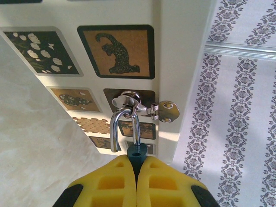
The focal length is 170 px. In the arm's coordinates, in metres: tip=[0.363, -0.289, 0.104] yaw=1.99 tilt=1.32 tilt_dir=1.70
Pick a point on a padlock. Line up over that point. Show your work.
Padlock: pixel (136, 151)
Where the gripper would land: (8, 132)
Offset right in the image ≈ 0.003 m
Offset up in the image ≈ 0.011 m (measured parallel to the ground, though from here the point appears below the landing spot)
Image right, in the arm's axes = (cos(yaw), sin(yaw)) = (cos(1.99), sin(1.99)) = (-0.407, 0.913)
Image up, in the arm's axes = (-sin(yaw), cos(yaw)) = (-0.913, -0.407)
Move = offset right × image right + offset up × image up = 0.003 × (-0.407, 0.913) + 0.011 × (-0.913, -0.407) = (-0.011, -0.002) m
New position = tip + move = (0.363, -0.289) + (-0.011, -0.002) = (0.352, -0.291) m
Distance to move = √((-0.011)² + (-0.002)²) = 0.011 m
Lined up already (within 0.02 m)? 0.011 < 0.02, so yes
